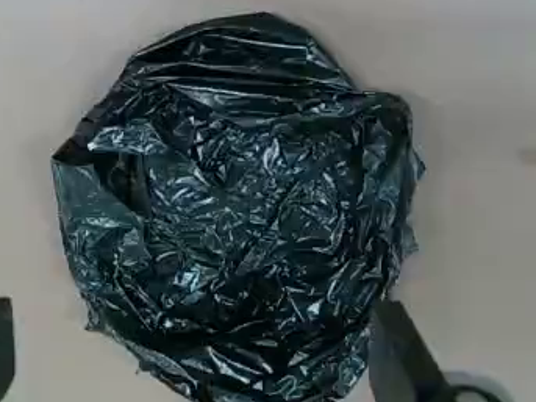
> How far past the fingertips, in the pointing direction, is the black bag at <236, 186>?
40.9 cm.
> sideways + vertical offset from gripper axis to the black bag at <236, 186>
1.0 cm right, 7.0 cm down.
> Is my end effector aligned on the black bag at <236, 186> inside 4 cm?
Nope.
